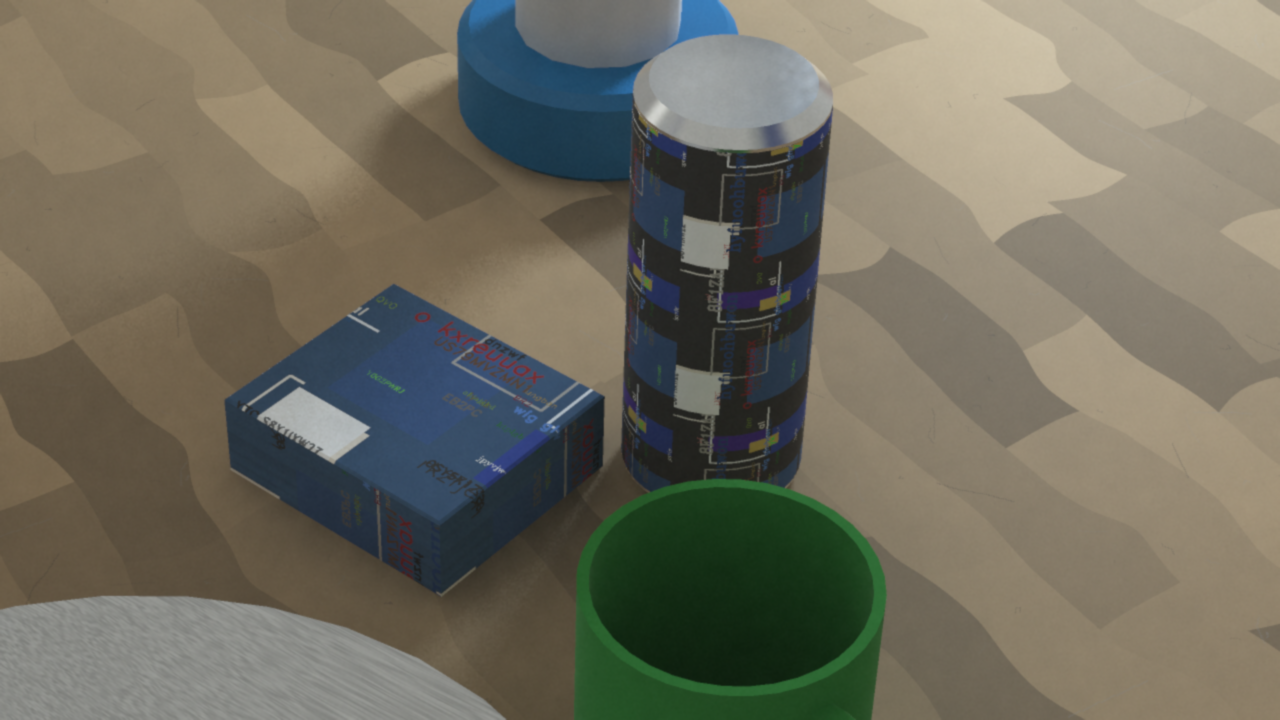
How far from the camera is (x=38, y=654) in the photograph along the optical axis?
682mm

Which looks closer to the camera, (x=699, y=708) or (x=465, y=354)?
(x=699, y=708)

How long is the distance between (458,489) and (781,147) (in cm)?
13.3

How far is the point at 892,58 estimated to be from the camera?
0.949 metres

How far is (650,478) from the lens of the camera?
754mm

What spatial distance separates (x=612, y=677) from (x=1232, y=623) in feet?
0.682

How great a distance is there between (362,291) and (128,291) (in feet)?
0.242

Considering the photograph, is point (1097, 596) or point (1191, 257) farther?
point (1191, 257)

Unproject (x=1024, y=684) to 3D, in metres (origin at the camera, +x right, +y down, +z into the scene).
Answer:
(0.104, 0.088, 0.709)

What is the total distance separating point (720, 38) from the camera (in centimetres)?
70.6

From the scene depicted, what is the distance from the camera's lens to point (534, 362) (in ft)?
2.506

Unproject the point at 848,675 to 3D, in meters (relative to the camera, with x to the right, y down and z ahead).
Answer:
(0.048, 0.073, 0.608)

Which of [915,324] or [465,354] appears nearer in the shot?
[465,354]

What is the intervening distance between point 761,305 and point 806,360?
3.8 cm

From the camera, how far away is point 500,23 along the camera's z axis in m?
0.894

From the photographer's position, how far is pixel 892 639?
72.0 centimetres

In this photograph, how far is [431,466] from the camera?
72.7 cm

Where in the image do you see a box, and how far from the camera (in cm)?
(416, 436), 73.7 cm
